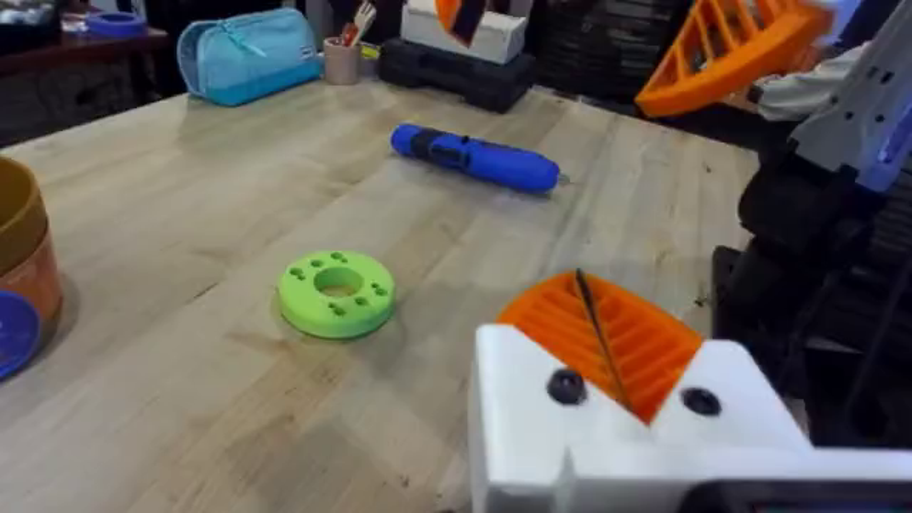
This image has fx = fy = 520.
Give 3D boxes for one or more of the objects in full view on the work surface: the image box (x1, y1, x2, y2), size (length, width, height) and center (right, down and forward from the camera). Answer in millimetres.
- green plastic ring: [278, 251, 395, 339]; [87, 81, 21]; [-91, 33, 399] mm

